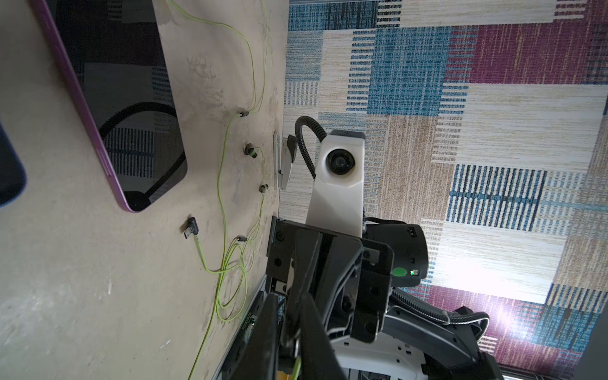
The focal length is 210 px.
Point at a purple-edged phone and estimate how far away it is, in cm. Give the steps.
Position in the image: (125, 82)
Edge pixels: (77, 108), (166, 70)
Span in pixels = sqrt((166 - 77)^2 + (108 - 70)^2) = 97 px
Physical span ≈ 6.7 cm
Depth = focal length * physical span / span in pixels = 210 * 6.7 / 97 = 14.5 cm
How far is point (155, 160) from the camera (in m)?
0.17
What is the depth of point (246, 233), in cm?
39.4
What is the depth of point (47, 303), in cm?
11.4
